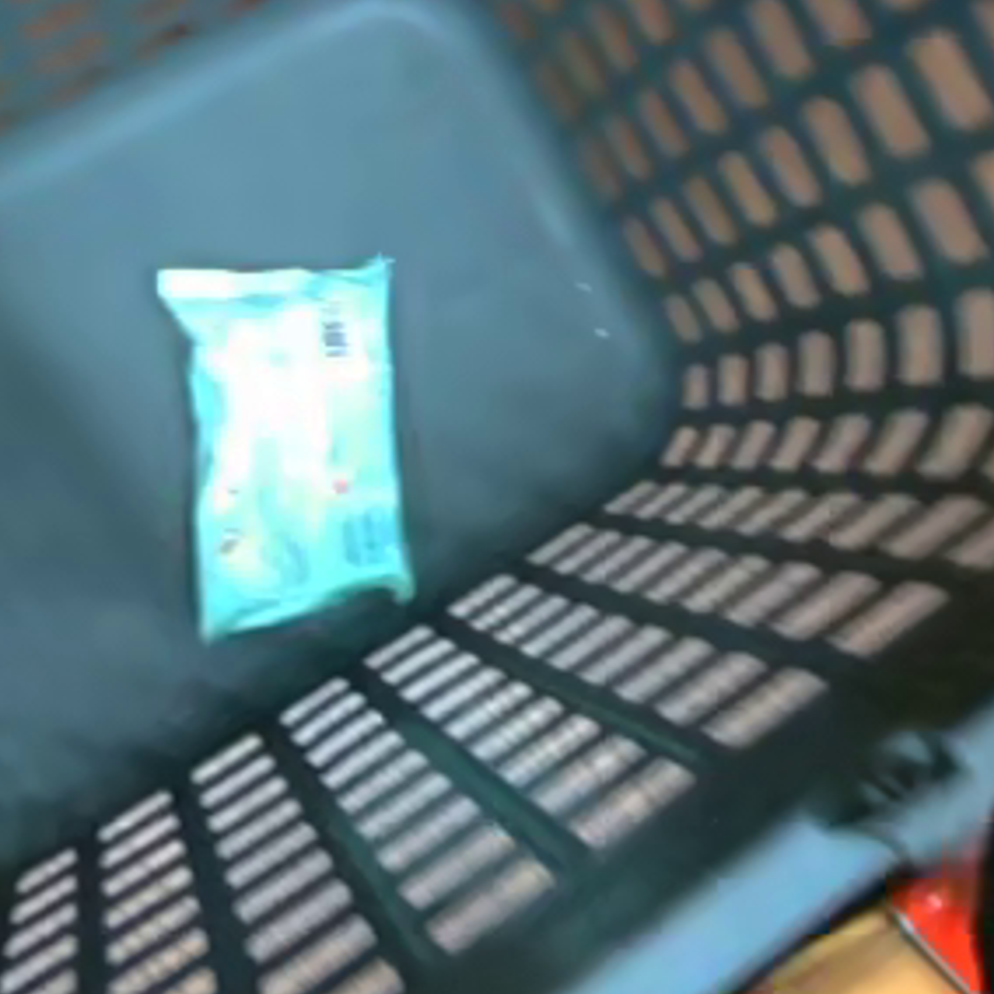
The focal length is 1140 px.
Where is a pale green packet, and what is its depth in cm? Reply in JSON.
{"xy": [292, 376], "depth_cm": 43.3}
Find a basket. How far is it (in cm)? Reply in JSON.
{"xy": [827, 117], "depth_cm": 33.0}
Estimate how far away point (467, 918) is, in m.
0.244
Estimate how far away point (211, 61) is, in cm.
41.9
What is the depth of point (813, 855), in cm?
21.4
